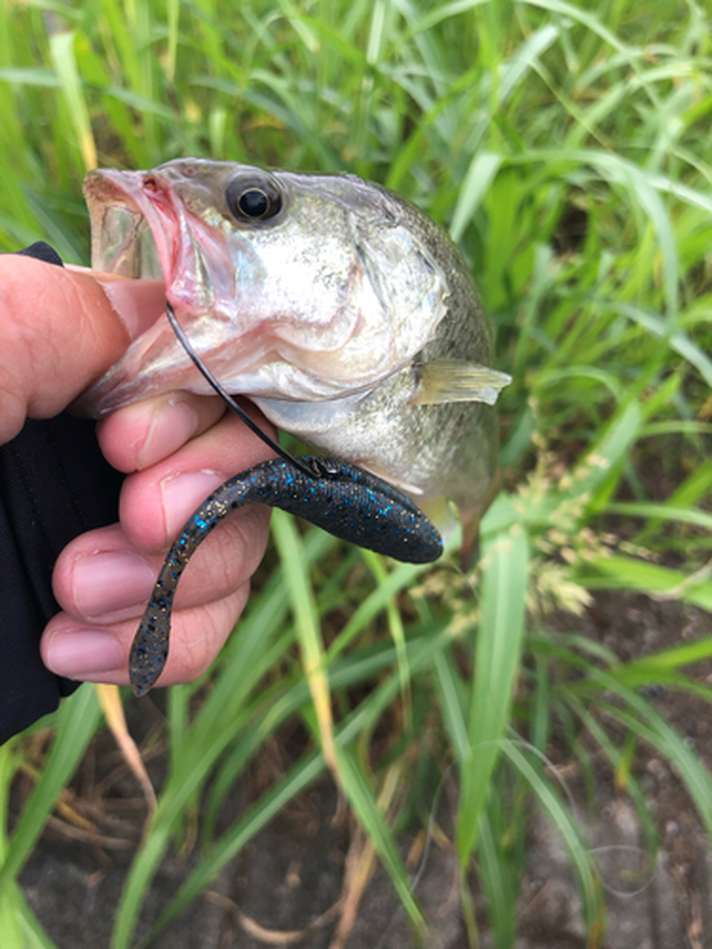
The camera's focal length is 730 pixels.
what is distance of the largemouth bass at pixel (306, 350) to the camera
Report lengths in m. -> 0.155
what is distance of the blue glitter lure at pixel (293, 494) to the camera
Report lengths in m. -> 0.157
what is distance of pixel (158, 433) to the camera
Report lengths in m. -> 0.159
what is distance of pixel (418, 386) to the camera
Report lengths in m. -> 0.170
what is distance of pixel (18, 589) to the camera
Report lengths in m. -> 0.176
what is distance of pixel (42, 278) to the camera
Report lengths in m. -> 0.146
